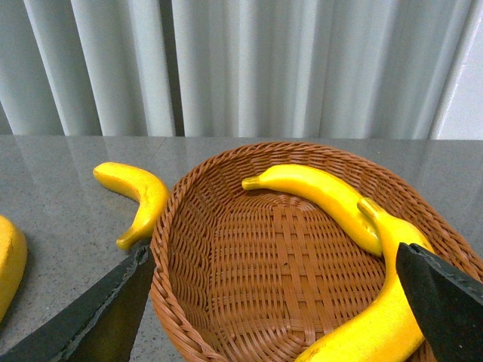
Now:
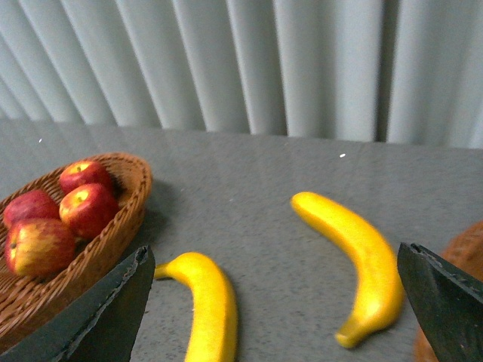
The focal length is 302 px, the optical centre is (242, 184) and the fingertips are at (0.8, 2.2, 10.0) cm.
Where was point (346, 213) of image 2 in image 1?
[135, 169]
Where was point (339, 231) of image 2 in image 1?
[128, 181]
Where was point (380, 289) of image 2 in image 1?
[151, 205]
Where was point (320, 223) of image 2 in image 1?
[114, 181]
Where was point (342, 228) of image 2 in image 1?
[130, 179]
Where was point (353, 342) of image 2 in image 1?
[128, 242]
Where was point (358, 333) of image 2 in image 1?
[133, 236]
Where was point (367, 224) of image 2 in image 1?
[148, 172]
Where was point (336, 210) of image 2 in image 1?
[128, 169]
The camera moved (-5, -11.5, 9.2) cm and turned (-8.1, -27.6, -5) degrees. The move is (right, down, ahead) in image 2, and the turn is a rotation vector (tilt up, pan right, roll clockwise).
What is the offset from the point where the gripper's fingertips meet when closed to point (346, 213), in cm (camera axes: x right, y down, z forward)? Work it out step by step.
Same point in image 1: (135, 169)
Lens distortion: small
Corrected for the turn = (135, 169) rotated by (8.1, 27.6, 5) degrees = (288, 124)
Shift in y = 124 - 213 = -89 px
Pixels from centre = 124 - 184 = -60 px
Depth = (focal length · move down - pixels from centre · move ahead) / shift = (302 · (-11.5) - (-60) · 9.2) / (-89) = (-3473 - (-552)) / (-89) = -2921 / (-89) = 32.8 cm
Right of the camera = (x - centre x) · depth / focal length = (346 - 242) · 32.8 / 302 = 11.3 cm
Down from the camera = (y - centre y) · depth / focal length = (213 - 184) · 32.8 / 302 = 3.1 cm
From the fingertips = (right, down, depth) - fingertips = (11.3, 3.1, 32.8) - (0.8, 2.2, 10.0) = (10.5, 0.9, 22.8) cm
Between the fingers? no
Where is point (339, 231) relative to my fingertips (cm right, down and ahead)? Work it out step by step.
Same point in image 1: (128, 181)
Lens distortion: small
Corrected for the turn = (128, 181) rotated by (8.1, 27.6, 5) degrees = (281, 135)
Shift in y = 135 - 231 = -96 px
Pixels from centre = 135 - 184 = -49 px
Depth = (focal length · move down - pixels from centre · move ahead) / shift = (302 · (-11.5) - (-49) · 9.2) / (-96) = (-3473 - (-450.8)) / (-96) = -3022.2 / (-96) = 31.5 cm
Right of the camera ≈ 10.3 cm
Down from the camera ≈ 4.9 cm
From the fingertips = (right, down, depth) - fingertips = (10.3, 4.9, 31.5) - (0.8, 2.2, 10.0) = (9.5, 2.7, 21.5) cm
Between the fingers? no
